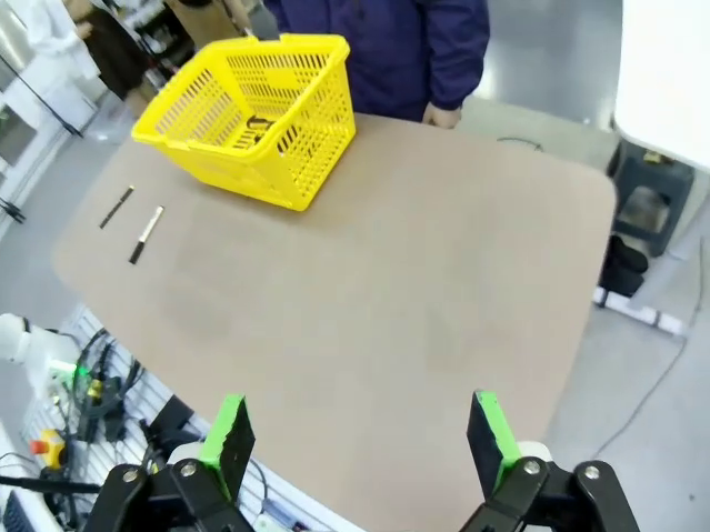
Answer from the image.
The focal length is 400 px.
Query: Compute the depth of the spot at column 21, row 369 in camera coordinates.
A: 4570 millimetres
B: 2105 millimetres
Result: B
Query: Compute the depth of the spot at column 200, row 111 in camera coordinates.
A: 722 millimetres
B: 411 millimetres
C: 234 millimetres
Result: A
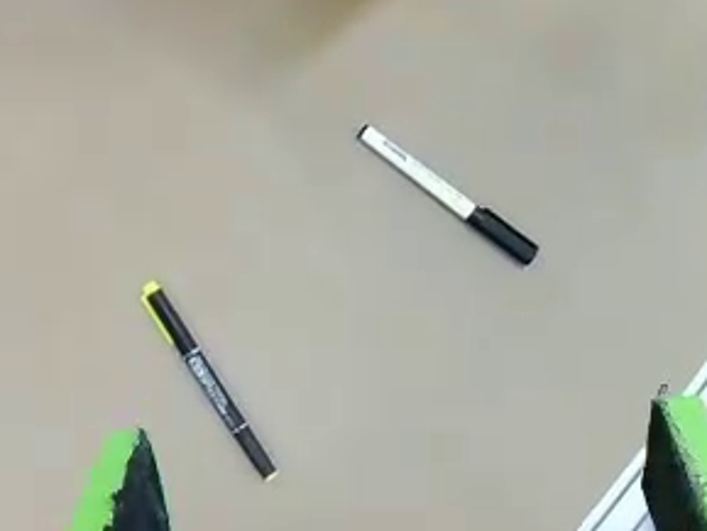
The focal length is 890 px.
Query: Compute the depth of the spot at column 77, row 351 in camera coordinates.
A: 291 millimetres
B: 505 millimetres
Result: B
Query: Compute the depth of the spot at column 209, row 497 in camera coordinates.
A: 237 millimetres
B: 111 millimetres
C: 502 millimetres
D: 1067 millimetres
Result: C
